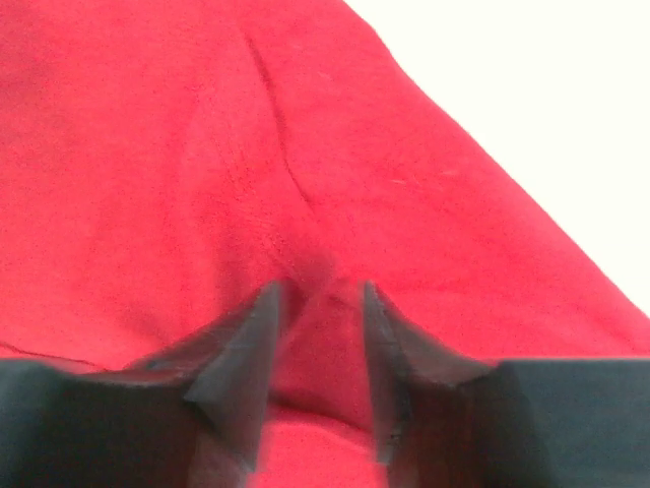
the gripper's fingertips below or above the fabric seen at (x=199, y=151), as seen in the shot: below
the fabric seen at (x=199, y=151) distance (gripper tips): 0.07 m
